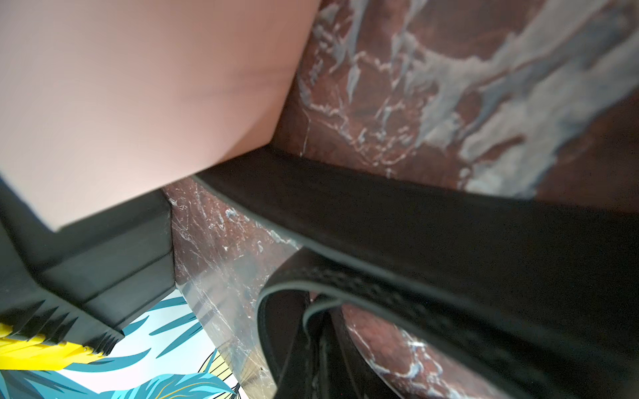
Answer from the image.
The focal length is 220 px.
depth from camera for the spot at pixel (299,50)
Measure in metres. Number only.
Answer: 0.069
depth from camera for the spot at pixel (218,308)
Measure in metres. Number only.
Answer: 0.303
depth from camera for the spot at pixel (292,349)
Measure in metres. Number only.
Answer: 0.073
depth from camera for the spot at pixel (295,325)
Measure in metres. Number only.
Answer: 0.111
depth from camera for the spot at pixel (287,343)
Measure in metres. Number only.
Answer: 0.106
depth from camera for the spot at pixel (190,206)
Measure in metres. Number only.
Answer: 0.206
